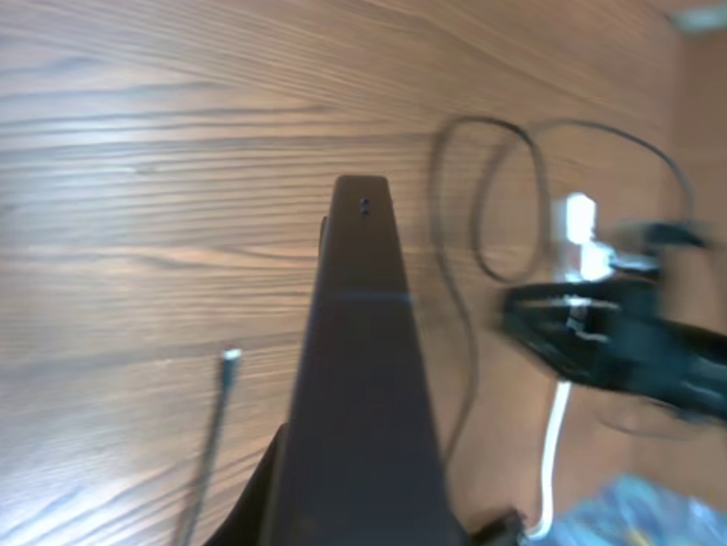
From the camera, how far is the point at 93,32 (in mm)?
294

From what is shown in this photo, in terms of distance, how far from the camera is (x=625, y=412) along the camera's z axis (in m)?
0.93

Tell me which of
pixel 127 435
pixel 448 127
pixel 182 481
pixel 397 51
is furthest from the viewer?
pixel 448 127

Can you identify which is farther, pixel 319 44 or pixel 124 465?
pixel 319 44

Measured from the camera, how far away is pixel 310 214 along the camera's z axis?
1.376 ft

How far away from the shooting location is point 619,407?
0.91 meters

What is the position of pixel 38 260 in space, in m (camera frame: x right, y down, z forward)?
(-0.200, -0.008, 0.287)

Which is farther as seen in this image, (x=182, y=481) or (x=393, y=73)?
(x=393, y=73)

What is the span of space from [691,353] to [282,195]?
308mm

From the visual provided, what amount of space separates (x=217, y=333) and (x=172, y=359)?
0.126 feet

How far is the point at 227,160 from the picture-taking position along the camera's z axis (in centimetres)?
36.4

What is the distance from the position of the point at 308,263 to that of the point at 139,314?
146 mm

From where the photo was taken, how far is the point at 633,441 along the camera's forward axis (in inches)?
37.84

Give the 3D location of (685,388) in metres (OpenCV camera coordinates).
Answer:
(0.208, 0.075, 0.337)

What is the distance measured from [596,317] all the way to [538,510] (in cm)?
54.4

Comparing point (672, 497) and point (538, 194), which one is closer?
point (538, 194)

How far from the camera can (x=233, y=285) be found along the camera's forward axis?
0.38m

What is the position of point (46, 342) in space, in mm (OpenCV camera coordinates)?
(-200, 44, 295)

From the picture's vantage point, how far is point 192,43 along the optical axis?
33.6 cm

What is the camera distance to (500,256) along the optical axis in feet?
2.01

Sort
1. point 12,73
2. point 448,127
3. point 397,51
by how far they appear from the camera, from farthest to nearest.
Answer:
point 448,127 → point 397,51 → point 12,73

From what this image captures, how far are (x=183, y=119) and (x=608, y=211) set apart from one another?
26.52 inches

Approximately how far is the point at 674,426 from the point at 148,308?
0.94 metres
